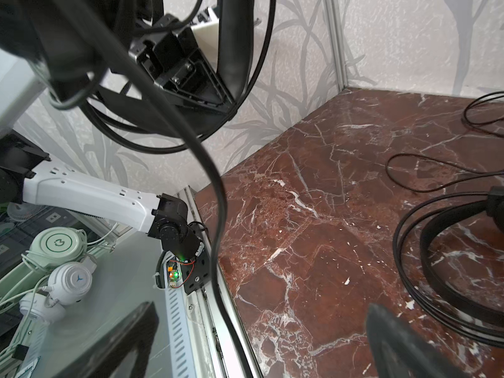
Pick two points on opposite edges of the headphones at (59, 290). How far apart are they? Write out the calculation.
Actual span: about 8.2 cm
Edge pixels: (49, 277), (71, 304)
Span in pixels = sqrt((71 - 49)^2 + (304 - 277)^2) = 35 px
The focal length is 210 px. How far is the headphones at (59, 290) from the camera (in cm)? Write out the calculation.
Distance = focal length * actual span / span in pixels = 210 * 8.2 / 35 = 49.2 cm
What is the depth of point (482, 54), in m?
0.494
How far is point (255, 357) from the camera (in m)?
0.324
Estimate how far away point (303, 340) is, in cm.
31.3
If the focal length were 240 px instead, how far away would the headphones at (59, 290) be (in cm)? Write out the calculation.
Distance = focal length * actual span / span in pixels = 240 * 8.2 / 35 = 56.2 cm
